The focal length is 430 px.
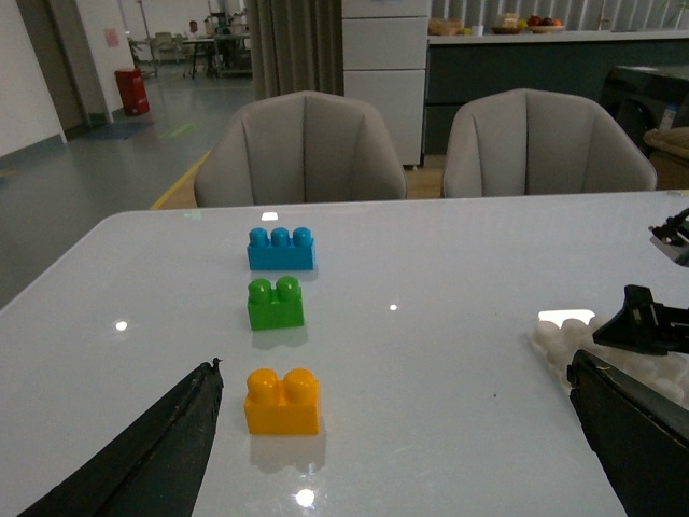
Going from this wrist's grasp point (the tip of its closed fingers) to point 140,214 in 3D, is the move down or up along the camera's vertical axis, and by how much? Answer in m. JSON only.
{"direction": "up", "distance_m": 0.122}

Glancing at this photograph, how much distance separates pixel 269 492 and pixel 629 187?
98.6 centimetres

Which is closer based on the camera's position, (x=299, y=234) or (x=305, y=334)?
(x=305, y=334)

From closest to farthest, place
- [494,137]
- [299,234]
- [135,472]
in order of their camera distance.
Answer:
1. [135,472]
2. [299,234]
3. [494,137]

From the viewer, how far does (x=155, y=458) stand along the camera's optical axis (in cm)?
7.1

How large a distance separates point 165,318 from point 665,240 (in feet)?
1.823

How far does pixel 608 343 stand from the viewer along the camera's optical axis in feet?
1.284

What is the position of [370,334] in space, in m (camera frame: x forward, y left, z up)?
(0.512, -0.032, -0.083)

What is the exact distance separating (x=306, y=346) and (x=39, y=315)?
1.237ft

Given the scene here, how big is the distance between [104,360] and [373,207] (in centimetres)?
54.5

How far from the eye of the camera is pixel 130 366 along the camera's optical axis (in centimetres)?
47.8

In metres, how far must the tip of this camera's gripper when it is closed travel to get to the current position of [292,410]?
0.296

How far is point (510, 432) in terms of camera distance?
385 millimetres

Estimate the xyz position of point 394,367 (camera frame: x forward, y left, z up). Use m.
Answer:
(0.462, -0.054, -0.110)

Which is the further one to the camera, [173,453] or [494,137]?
[494,137]

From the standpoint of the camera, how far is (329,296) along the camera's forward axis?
0.583m

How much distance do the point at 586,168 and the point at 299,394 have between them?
94.1 centimetres

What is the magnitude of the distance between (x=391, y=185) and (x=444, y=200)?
0.129 m

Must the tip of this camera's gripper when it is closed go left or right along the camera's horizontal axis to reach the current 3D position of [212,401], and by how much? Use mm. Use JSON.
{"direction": "left", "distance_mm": 38}

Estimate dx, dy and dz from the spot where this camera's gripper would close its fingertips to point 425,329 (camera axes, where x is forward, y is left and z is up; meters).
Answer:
(0.416, -0.089, -0.056)

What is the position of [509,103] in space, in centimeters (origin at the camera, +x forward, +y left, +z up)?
(99.0, -38.3, 37.3)

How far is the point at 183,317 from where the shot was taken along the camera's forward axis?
0.553 meters

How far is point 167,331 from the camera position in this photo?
20.88 inches

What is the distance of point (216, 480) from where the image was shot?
0.352m

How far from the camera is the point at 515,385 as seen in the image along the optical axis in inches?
17.02

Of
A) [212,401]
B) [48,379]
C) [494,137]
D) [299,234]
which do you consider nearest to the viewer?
[212,401]
